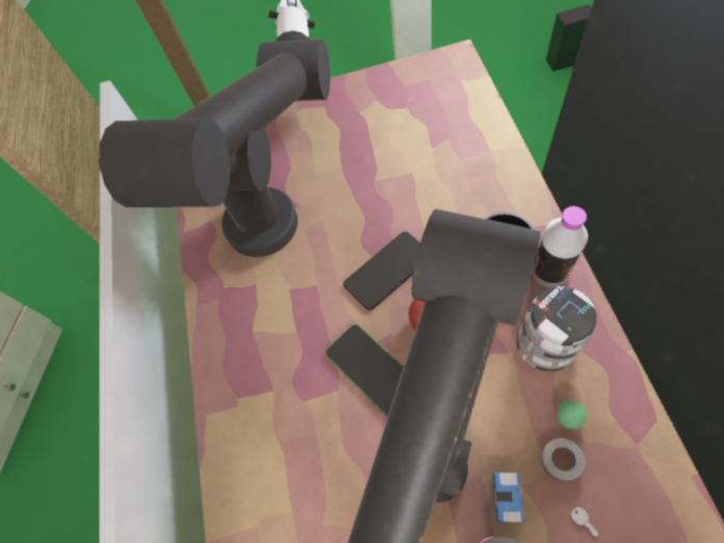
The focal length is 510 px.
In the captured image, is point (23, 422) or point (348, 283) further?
point (23, 422)

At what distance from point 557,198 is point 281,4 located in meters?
0.979

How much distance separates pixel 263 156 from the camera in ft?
2.586

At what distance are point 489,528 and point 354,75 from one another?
0.901 m

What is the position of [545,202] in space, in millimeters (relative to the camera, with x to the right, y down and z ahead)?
(323, -121, 901)

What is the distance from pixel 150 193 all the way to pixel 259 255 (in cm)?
33.5

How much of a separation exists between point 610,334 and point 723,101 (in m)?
0.435

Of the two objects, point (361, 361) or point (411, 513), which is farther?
point (361, 361)

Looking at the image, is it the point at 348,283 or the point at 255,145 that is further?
the point at 348,283

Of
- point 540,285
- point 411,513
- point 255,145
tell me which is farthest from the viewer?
point 540,285

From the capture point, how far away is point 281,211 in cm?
92.0

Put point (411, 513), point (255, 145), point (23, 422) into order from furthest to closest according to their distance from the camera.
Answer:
point (23, 422)
point (255, 145)
point (411, 513)

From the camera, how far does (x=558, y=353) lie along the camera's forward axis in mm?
684

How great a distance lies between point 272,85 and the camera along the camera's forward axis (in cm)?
80.0

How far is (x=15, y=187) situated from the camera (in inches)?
92.54

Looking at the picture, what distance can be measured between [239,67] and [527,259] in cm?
253.6

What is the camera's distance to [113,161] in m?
0.573

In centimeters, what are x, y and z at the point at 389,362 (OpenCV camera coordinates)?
(4.4, 14.2, 79.2)

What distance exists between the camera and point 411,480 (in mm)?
346

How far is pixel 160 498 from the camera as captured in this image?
73.9cm

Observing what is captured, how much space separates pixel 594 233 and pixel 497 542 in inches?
41.81

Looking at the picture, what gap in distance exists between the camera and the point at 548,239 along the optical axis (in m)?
0.736

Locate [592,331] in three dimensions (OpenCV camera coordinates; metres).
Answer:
(0.298, 0.078, 0.658)
